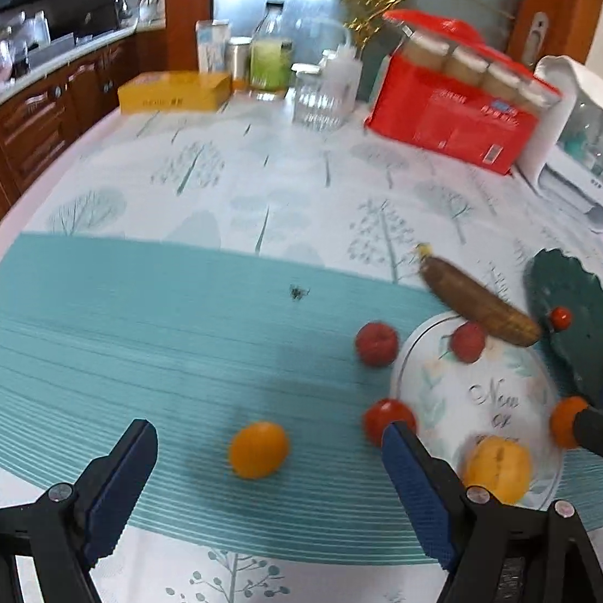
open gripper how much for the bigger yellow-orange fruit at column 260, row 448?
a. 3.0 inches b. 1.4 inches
b
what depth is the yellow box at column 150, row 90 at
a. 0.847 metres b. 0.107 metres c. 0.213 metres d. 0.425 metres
d
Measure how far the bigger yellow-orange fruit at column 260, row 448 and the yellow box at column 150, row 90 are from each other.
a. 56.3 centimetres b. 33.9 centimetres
a
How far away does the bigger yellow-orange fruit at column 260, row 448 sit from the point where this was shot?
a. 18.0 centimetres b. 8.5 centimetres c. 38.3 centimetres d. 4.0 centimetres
a
